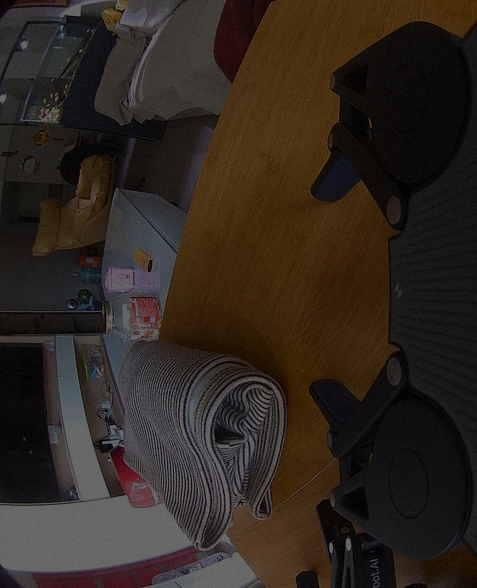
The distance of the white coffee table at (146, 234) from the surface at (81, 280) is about 3279mm.
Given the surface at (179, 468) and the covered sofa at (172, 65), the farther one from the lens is the covered sofa at (172, 65).
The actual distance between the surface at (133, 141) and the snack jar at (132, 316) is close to 3003mm.
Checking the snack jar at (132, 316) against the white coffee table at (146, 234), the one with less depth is the snack jar.
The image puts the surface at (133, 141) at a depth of 2704mm.
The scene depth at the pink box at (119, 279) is 825mm.
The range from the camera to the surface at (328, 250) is 149mm.
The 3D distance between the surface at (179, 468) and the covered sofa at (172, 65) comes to 1043mm.
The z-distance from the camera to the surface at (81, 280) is 3322mm.
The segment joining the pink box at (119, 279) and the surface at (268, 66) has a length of 795mm.
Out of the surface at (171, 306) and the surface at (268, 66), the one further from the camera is the surface at (171, 306).
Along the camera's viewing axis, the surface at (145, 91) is 916mm out.
